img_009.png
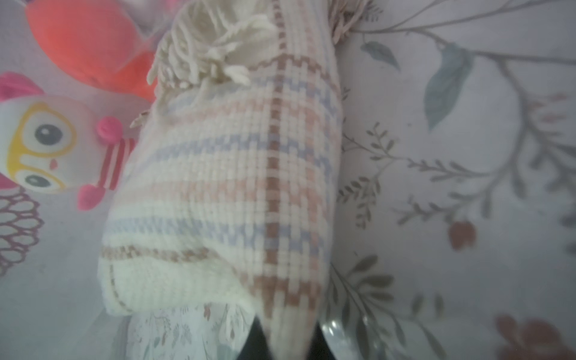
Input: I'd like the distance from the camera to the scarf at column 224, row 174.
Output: 0.075 metres
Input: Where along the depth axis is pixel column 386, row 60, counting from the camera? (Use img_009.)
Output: 0.117 metres
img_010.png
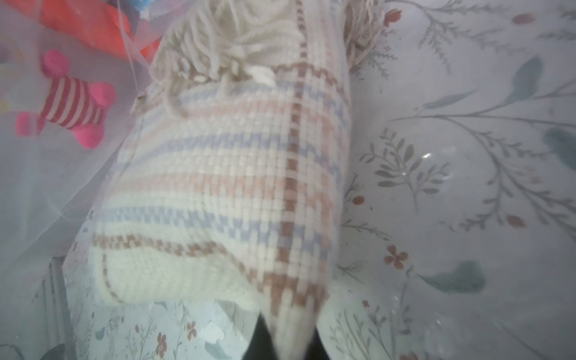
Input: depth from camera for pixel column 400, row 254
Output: 0.120 metres
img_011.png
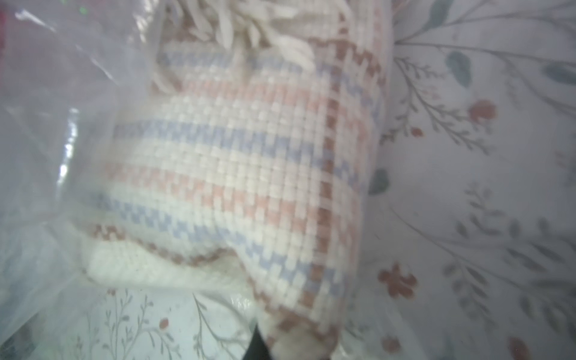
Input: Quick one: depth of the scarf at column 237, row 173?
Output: 0.065 metres
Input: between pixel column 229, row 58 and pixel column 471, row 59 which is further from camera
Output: pixel column 471, row 59
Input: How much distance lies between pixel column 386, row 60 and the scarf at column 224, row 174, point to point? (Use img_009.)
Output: 0.111 metres
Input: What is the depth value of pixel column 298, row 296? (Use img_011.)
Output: 0.068 metres
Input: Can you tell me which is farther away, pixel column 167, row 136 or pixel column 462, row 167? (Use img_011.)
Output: pixel column 462, row 167
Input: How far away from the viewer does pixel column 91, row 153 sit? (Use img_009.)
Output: 0.271 metres
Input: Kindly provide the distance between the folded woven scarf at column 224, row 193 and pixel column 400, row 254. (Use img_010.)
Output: 0.109 metres
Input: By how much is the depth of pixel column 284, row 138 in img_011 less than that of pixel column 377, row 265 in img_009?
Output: 0.029 metres
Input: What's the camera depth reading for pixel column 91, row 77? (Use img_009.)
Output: 0.262 metres
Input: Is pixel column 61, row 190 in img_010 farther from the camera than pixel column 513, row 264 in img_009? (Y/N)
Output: Y
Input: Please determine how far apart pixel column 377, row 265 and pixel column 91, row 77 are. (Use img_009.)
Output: 0.376 metres
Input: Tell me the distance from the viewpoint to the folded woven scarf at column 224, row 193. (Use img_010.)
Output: 0.075 metres
